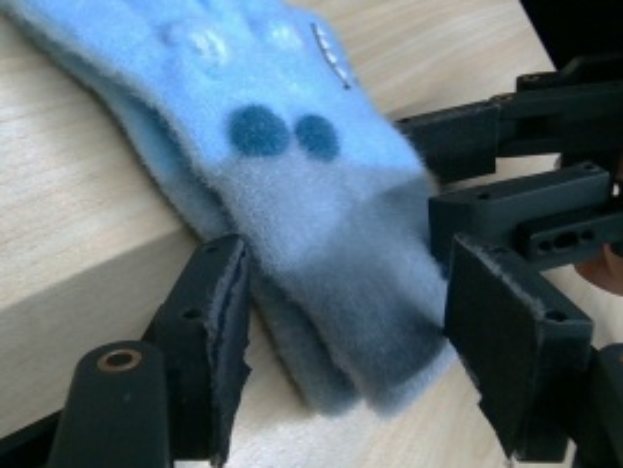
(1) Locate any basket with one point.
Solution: Can't see any basket.
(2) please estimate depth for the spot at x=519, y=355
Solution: 0.071 meters.
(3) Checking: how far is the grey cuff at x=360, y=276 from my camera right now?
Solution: 0.115 meters.
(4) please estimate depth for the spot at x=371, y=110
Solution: 0.140 meters.
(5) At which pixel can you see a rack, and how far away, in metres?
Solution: No rack in view.
